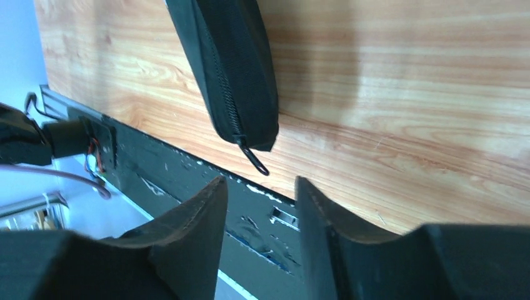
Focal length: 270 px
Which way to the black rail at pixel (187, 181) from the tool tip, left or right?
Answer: left
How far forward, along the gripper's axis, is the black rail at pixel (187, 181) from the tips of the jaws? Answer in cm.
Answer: 8.7 cm
